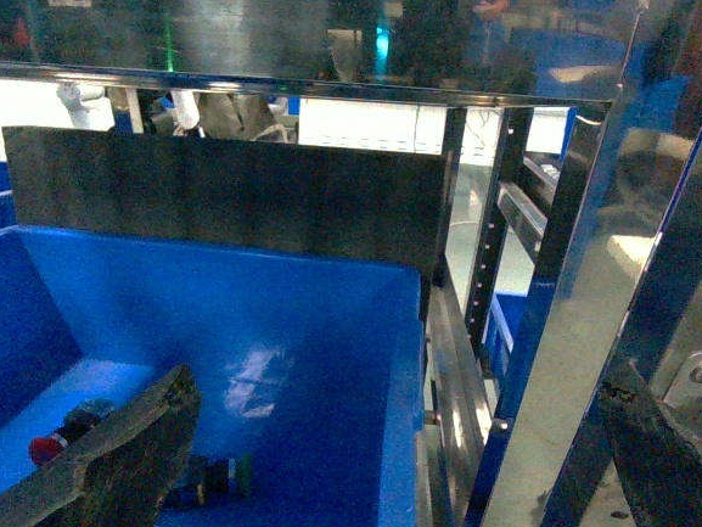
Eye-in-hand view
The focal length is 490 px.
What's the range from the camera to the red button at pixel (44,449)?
17.0 in
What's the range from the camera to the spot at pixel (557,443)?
10.6 in
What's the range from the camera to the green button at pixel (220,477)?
16.3 in
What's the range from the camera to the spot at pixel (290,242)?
20.5 in
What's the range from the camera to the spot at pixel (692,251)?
10.0 in
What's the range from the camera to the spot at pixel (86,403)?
18.9 in
